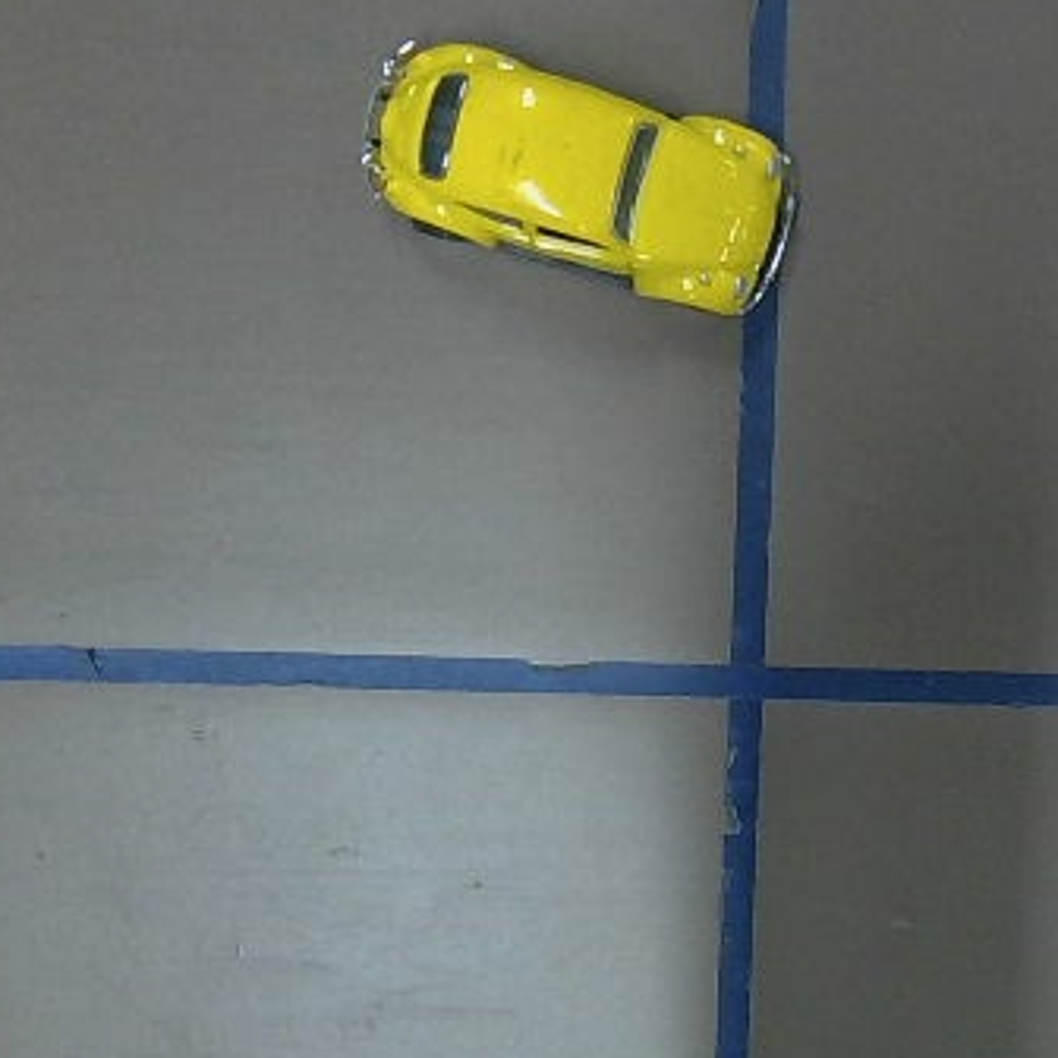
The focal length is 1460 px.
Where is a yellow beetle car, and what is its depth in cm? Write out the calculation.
Position in the image: (495, 152)
Opposite edges: (371, 114), (785, 234)
Apparent size = √((785 - 371)² + (234 - 114)²) = 431 px
Physical size ≈ 11.5 cm
Depth = focal length × physical size / apparent size = 1460 × 11.5 / 431 = 39.0 cm
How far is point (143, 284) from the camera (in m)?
0.405
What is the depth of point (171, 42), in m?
0.392
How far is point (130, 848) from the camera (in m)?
0.440
